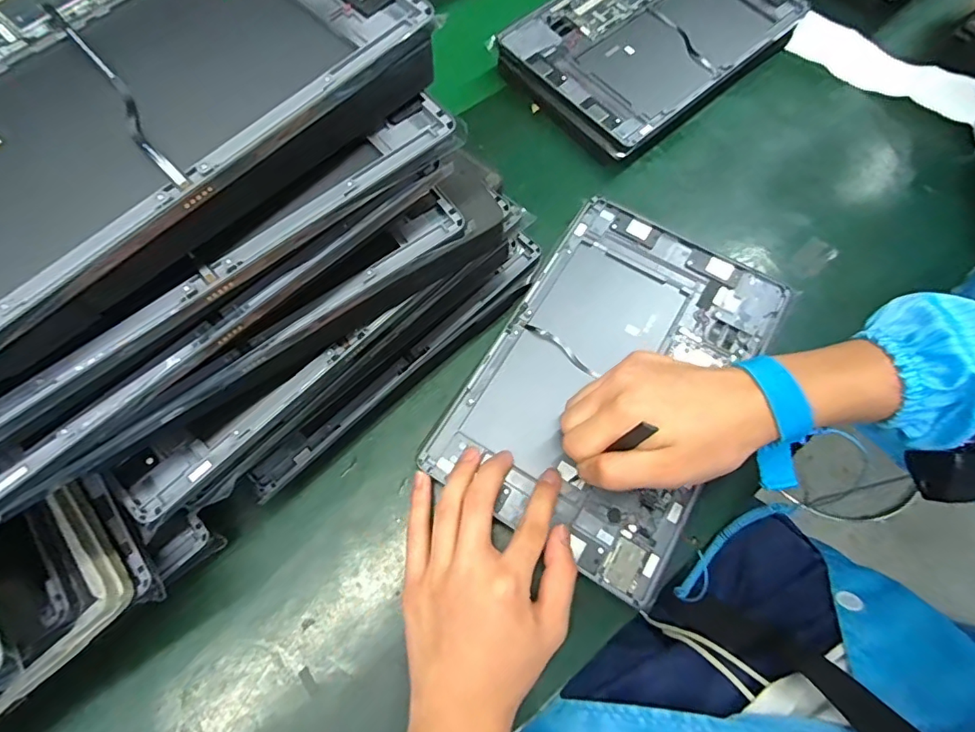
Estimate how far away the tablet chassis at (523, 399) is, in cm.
36.1
